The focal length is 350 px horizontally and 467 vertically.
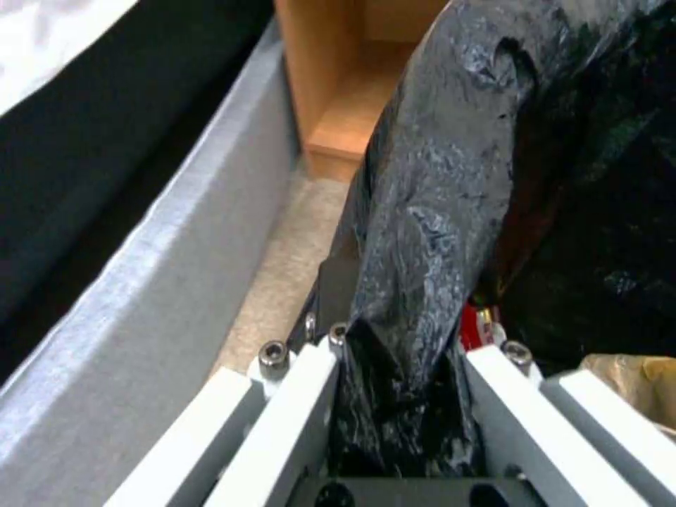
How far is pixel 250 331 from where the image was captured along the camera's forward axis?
51.3cm

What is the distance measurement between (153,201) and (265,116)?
0.198m

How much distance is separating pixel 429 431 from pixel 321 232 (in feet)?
1.682

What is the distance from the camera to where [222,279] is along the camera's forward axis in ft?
1.568

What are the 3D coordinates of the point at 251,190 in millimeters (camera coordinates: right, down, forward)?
(-131, -70, 515)

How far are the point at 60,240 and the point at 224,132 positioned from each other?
0.214 meters

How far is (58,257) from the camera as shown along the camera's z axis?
32.3 centimetres

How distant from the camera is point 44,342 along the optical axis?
0.315 meters

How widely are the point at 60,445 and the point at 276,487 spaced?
363 millimetres

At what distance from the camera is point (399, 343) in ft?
0.301

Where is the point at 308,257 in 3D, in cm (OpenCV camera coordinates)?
(-4.8, 0.6, 57.2)

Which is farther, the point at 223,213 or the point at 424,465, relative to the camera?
the point at 223,213

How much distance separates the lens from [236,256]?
50.1 cm

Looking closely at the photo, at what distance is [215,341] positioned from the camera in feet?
1.584

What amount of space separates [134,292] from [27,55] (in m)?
0.172

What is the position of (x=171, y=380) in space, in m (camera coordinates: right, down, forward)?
(-0.204, 0.118, 0.417)

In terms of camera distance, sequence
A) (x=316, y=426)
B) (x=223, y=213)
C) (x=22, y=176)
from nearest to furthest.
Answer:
(x=316, y=426) < (x=22, y=176) < (x=223, y=213)

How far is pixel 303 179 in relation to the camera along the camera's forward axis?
0.669 metres

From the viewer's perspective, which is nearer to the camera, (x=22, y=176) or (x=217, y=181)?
(x=22, y=176)

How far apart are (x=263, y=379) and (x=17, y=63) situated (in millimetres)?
300

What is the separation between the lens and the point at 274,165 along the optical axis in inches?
22.74

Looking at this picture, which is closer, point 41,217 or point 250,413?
point 250,413

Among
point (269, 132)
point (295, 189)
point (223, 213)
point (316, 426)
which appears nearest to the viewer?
point (316, 426)
